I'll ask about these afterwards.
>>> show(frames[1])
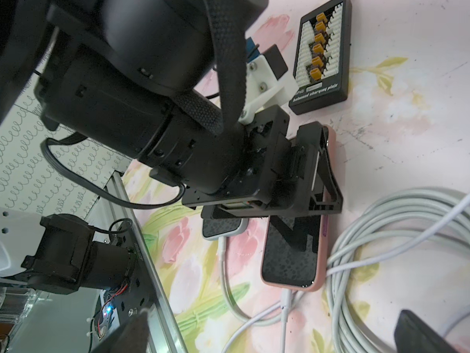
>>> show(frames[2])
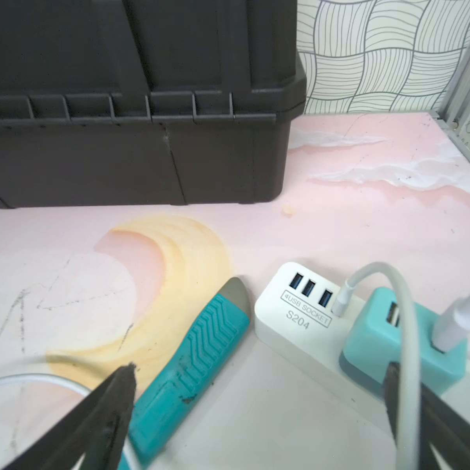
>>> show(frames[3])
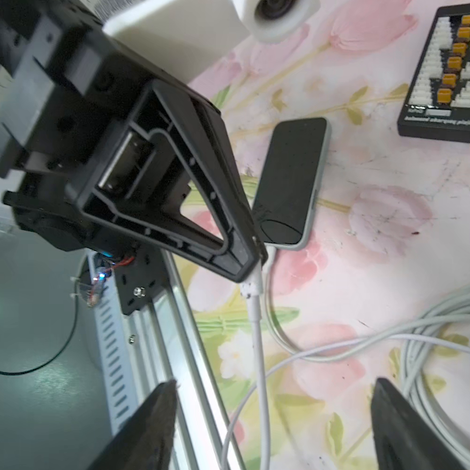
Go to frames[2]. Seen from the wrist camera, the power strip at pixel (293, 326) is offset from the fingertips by 2.4 centimeters right.
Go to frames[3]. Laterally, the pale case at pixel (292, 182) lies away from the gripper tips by 2.2 centimeters right.
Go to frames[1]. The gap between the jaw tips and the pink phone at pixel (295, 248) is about 13.8 centimeters.
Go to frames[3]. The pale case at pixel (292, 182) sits 34.8 centimeters from the camera.
